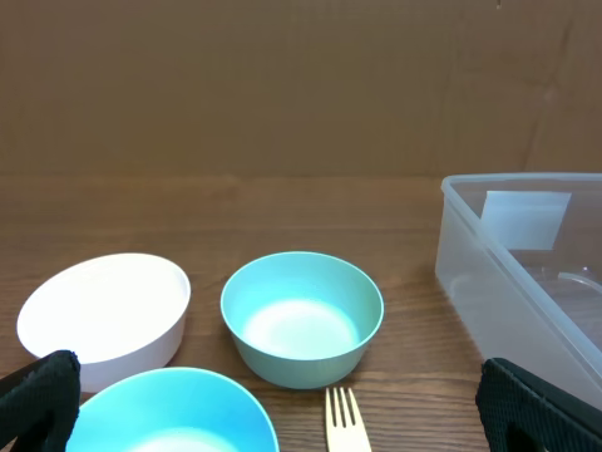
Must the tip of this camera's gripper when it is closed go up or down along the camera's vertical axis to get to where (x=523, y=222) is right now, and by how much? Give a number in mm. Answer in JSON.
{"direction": "up", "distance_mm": 37}

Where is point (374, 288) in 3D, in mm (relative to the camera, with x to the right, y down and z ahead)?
(56, 48, 314)

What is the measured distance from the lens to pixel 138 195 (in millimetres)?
546

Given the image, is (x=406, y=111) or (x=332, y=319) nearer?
(x=332, y=319)

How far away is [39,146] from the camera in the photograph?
570mm

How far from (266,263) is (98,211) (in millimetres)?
284

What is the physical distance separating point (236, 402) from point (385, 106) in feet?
1.502

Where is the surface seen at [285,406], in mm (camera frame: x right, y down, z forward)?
(-11, 123, 277)

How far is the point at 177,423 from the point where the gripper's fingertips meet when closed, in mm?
191

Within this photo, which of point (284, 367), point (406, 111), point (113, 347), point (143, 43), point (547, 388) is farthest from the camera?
point (406, 111)

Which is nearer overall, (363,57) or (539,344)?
(539,344)

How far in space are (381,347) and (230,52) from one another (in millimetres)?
406

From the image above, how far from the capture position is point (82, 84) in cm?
53.0

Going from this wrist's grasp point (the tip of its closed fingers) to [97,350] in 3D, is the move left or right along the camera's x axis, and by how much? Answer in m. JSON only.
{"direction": "left", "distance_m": 0.152}

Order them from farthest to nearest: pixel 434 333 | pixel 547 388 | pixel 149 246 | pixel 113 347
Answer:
pixel 149 246 → pixel 434 333 → pixel 113 347 → pixel 547 388

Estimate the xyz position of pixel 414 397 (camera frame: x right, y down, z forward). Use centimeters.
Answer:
(7.9, 12.0, 28.7)

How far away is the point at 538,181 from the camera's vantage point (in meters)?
0.375

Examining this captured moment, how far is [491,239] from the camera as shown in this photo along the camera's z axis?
0.287m

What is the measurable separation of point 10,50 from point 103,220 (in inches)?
10.11

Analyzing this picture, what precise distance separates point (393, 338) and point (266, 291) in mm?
111

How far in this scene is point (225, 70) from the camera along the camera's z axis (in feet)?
1.748

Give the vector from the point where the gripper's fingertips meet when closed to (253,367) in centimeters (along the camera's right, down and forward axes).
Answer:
(-2.7, 6.3, 18.3)

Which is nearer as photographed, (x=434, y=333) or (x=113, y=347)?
(x=113, y=347)

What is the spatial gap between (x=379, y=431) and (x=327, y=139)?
1.359 ft

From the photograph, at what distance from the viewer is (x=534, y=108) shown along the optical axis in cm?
58.4

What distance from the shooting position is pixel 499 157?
61.9cm

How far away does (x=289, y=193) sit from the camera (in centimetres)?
56.3
